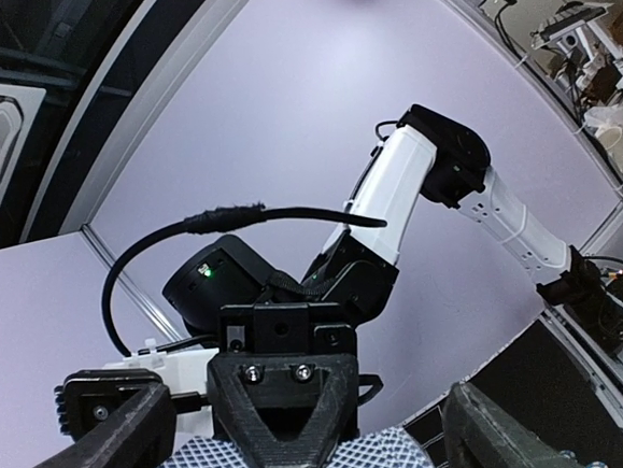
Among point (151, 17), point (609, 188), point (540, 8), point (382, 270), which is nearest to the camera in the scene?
point (382, 270)

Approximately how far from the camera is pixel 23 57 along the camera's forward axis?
137.3 cm

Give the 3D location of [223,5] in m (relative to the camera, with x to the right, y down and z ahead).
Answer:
(-0.528, -1.360, 1.858)

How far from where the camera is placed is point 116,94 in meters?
2.010

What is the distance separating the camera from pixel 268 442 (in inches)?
3.96

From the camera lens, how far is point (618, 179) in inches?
23.00

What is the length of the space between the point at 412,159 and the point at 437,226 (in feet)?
1.271

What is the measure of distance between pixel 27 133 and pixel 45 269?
58.75 inches

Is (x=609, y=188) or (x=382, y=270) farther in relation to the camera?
(x=609, y=188)

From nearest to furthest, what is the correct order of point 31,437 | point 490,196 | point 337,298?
point 337,298 → point 490,196 → point 31,437

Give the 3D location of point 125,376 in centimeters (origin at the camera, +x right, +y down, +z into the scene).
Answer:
(-8.8, 6.8, 15.0)

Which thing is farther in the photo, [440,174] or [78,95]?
[78,95]

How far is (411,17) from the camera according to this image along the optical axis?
64.3cm

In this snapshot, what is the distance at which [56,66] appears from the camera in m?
1.615

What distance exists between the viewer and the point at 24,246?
0.723 m

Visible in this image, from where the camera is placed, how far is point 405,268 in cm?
75.1

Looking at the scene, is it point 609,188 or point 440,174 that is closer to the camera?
point 440,174

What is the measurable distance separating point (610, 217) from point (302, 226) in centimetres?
69.0

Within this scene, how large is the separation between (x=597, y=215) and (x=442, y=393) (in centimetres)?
51.3

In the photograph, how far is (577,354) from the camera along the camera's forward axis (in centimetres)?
46.2

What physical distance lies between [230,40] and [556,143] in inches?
29.32

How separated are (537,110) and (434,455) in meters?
0.693

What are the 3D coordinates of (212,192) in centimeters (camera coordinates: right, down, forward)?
(-22.8, -9.6, 82.1)
